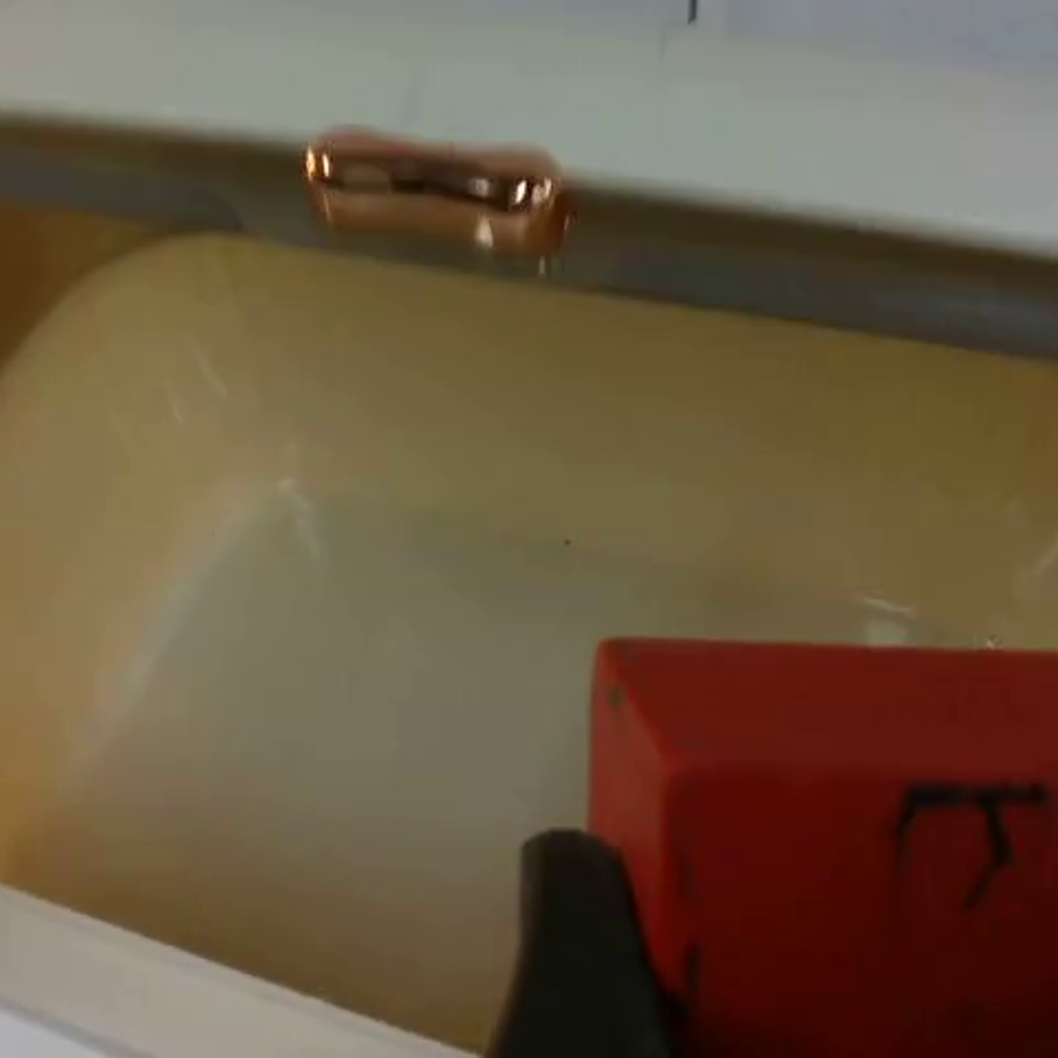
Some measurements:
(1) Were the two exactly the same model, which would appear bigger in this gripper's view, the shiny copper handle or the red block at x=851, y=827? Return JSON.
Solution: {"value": "the red block"}
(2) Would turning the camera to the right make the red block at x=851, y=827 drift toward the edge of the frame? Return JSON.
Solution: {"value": "no"}
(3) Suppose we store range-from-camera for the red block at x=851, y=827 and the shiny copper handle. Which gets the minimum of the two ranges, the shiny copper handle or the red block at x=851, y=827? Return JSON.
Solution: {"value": "the red block"}
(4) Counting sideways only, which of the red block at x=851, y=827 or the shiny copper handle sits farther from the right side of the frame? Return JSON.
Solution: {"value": "the shiny copper handle"}
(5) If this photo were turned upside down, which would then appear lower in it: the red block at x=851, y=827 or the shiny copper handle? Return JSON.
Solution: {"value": "the shiny copper handle"}
